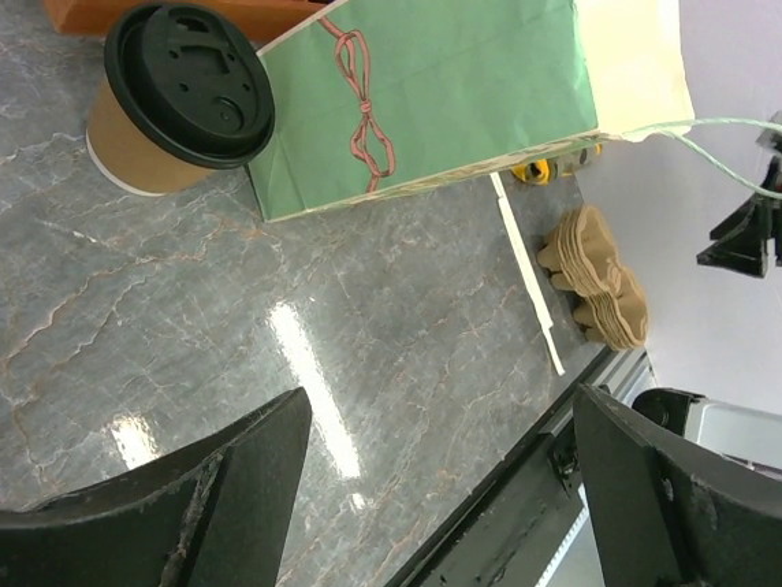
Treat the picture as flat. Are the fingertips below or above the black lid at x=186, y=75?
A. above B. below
B
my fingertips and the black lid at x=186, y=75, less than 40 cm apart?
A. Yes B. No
A
